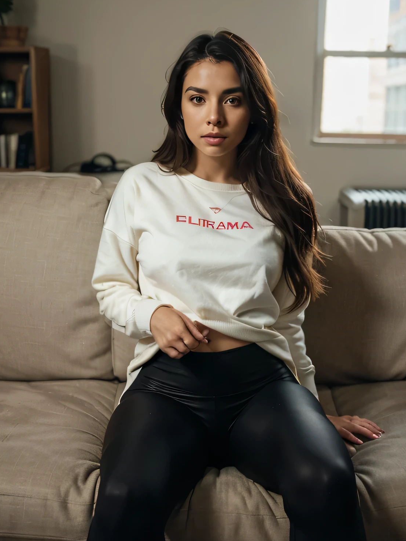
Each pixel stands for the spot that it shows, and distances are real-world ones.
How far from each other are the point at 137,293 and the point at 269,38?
2.90 metres

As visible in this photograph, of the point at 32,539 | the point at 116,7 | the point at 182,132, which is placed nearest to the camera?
the point at 32,539

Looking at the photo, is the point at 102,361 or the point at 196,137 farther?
the point at 102,361

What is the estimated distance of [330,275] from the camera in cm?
142

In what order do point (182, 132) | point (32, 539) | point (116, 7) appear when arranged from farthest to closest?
point (116, 7) > point (182, 132) > point (32, 539)

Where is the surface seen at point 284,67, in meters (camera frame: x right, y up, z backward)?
(0.56, 1.39, -3.57)

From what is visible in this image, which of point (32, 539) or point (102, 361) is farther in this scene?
point (102, 361)

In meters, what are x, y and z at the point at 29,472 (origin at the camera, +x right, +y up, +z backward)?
(-0.34, -0.40, -1.04)

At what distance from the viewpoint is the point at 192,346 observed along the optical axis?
3.30ft

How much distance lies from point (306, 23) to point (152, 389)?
3.19 m

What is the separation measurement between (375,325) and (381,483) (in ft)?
1.62

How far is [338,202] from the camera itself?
3748 mm

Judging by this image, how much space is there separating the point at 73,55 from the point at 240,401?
10.4 ft

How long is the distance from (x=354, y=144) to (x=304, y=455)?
3.14 metres

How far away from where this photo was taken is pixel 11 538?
40.0 inches

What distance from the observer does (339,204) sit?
12.3 feet

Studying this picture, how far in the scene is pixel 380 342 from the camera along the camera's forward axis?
1.43 meters

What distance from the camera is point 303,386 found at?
122 cm

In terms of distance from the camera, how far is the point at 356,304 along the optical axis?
4.68ft

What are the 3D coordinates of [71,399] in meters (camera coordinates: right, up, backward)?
(-0.33, -0.33, -1.33)

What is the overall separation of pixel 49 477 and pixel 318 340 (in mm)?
761

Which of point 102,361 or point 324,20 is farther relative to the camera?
point 324,20

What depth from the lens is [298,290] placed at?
1.24 metres
